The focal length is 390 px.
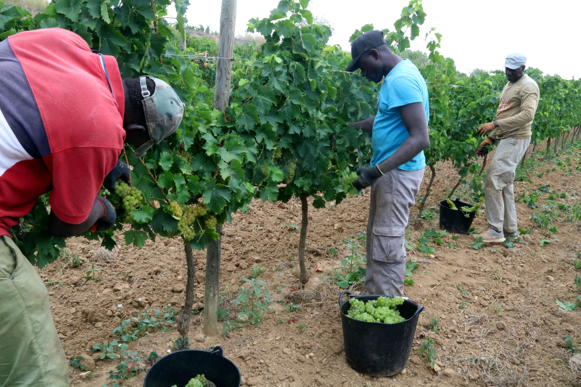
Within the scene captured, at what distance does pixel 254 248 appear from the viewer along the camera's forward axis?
4750 millimetres

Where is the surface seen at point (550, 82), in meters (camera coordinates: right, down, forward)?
(7.07, -3.04, 10.70)

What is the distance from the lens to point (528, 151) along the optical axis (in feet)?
45.3

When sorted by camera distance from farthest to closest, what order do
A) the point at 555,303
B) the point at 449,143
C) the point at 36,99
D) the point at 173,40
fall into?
the point at 449,143
the point at 555,303
the point at 173,40
the point at 36,99

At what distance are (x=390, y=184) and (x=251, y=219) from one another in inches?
118

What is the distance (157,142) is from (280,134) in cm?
143

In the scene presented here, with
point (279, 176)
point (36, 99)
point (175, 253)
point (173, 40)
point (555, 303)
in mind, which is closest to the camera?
point (36, 99)

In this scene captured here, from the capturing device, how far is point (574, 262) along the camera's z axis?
4594mm

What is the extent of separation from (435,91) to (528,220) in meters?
2.91

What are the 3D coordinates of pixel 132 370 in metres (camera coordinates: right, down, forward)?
(-1.07, 1.20, 2.66)

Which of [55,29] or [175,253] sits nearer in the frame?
[55,29]

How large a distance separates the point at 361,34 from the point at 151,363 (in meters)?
2.78

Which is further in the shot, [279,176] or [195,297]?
[195,297]

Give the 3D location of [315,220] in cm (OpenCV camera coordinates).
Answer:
(37, 40, 569)

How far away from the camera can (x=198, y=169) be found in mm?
2518

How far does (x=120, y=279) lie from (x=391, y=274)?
2.73 metres

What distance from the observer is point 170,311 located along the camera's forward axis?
344 cm

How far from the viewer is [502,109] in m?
5.04

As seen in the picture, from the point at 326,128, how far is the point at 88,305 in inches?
103

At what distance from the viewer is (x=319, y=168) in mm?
3422

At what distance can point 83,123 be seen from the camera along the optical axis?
4.40 ft

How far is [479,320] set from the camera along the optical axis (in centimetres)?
348

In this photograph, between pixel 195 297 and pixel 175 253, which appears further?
pixel 175 253
